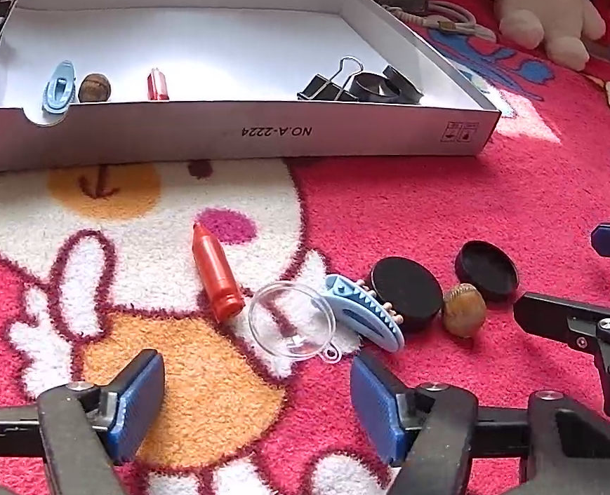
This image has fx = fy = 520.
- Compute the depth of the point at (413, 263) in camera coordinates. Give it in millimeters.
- approx. 222 millimeters
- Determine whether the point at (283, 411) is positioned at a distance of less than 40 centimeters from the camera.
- yes
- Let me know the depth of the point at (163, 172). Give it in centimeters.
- approx. 23.6 centimeters
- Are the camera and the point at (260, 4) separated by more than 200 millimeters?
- yes
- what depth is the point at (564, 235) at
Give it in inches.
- approx. 11.2 inches
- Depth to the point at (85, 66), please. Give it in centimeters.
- approx. 28.8 centimeters
